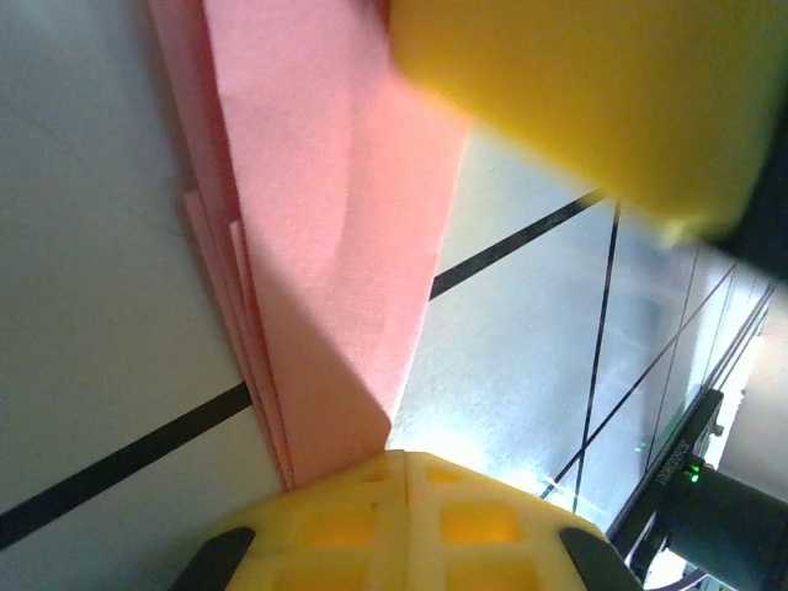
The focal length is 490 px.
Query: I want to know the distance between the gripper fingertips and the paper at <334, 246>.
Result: About 0.051m.
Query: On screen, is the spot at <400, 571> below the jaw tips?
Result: Yes.
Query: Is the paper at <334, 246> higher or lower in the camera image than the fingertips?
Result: Higher.
